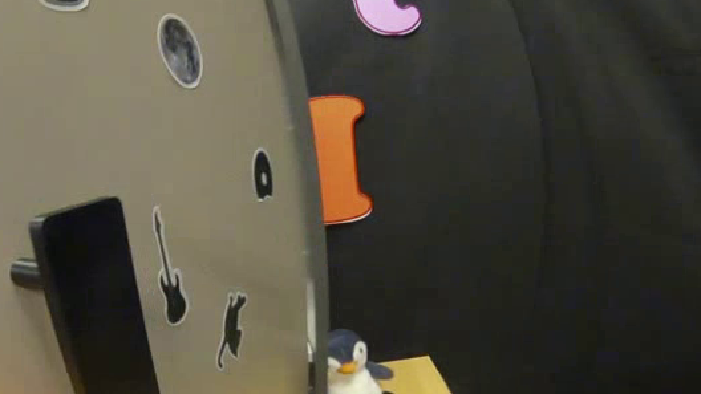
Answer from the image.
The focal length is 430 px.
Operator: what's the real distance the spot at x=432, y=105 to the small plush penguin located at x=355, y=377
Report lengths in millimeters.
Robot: approx. 640 millimeters
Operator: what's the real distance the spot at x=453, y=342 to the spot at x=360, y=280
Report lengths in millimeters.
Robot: approx. 319 millimeters
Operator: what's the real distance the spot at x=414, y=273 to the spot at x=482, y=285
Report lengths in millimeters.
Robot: approx. 182 millimeters
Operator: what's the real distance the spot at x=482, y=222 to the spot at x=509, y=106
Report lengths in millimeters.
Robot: approx. 301 millimeters
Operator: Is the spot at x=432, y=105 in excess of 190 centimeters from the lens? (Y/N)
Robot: N
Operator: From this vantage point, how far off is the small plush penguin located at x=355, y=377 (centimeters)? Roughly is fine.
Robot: approx. 70 centimeters
